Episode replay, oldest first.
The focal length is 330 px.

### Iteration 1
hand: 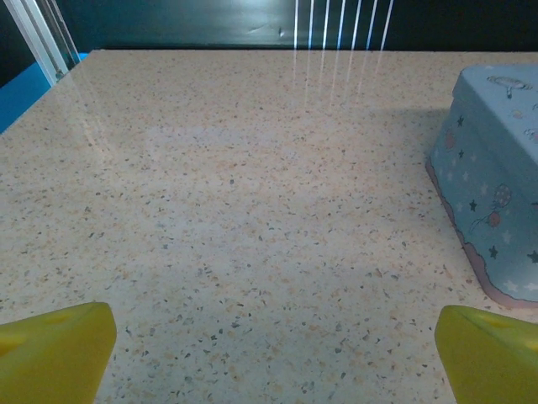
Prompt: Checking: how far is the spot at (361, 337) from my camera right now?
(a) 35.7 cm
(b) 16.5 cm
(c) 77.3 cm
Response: b

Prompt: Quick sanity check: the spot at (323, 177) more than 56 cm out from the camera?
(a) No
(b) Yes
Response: a


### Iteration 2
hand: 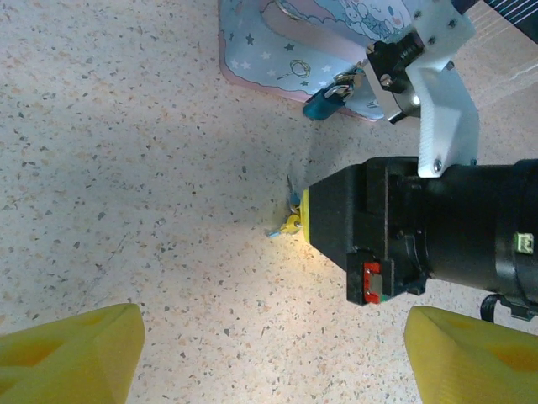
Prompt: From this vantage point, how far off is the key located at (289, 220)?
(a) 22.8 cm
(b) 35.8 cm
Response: a

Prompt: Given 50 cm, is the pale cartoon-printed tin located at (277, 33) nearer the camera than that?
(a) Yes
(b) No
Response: a

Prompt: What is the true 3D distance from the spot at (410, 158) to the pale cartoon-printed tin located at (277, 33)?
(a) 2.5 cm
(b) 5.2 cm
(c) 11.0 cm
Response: c

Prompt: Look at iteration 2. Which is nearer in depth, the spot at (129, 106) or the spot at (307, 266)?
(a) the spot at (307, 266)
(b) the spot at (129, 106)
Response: b

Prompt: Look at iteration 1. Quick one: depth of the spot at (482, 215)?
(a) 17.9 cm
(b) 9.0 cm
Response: a


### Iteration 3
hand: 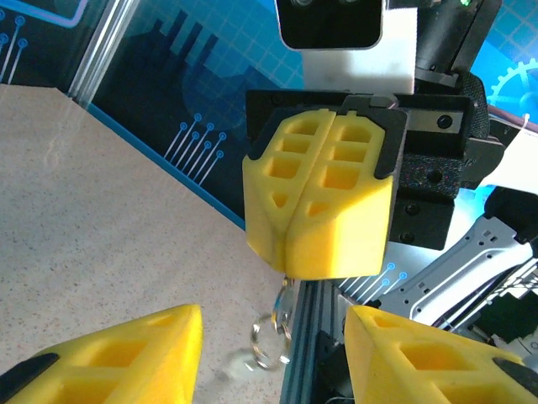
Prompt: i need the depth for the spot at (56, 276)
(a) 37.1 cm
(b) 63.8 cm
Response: a

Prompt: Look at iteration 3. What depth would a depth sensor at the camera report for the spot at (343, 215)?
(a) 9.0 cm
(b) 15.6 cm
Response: a

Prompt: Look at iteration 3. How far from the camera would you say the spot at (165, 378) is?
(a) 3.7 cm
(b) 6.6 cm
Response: b

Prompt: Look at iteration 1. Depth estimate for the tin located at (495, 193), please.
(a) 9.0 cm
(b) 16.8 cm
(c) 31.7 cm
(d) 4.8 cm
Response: b

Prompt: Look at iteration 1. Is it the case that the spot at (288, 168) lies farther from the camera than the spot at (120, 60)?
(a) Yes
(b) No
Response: b

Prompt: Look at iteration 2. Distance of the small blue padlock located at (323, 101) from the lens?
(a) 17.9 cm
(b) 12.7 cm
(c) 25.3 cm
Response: c

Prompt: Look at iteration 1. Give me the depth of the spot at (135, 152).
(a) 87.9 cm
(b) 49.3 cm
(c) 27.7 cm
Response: c

